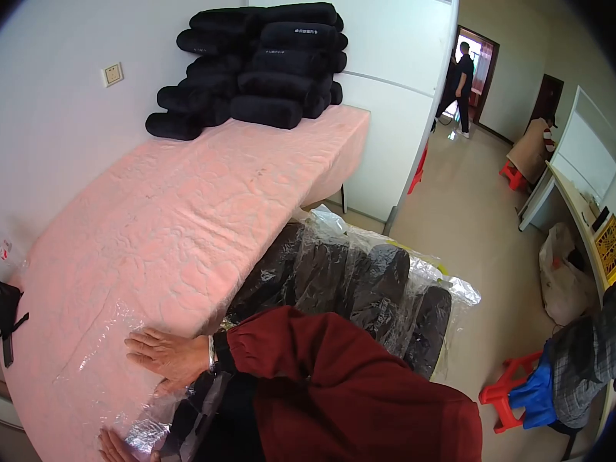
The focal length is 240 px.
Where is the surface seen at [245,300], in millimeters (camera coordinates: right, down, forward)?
(-130, 146, 469)

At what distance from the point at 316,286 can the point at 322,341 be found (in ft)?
0.74

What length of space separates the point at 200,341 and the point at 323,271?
12.45 inches

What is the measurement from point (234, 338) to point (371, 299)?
0.30 metres

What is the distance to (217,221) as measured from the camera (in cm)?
50.7

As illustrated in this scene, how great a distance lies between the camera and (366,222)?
4.767 ft

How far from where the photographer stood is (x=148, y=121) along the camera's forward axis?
739mm

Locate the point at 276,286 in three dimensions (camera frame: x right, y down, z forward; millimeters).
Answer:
(-75, 129, 544)

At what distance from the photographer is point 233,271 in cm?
42.6

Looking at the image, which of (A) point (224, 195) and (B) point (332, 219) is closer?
(A) point (224, 195)

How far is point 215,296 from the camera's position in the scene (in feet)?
1.28

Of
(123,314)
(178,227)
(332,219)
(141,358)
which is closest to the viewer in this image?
(141,358)

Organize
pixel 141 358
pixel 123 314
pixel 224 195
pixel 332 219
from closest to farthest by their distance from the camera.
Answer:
1. pixel 141 358
2. pixel 123 314
3. pixel 224 195
4. pixel 332 219

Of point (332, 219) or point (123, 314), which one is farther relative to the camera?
point (332, 219)

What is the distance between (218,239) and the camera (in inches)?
18.70

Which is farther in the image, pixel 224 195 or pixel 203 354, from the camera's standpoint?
pixel 224 195

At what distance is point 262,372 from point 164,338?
0.575ft

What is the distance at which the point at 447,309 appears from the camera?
1.809 ft

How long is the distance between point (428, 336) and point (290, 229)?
464mm

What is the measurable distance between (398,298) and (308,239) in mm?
278

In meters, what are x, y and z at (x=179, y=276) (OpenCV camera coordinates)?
(-0.251, 0.087, 0.409)

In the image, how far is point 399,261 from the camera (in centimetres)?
55.9

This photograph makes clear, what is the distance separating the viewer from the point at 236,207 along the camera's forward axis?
0.54 m
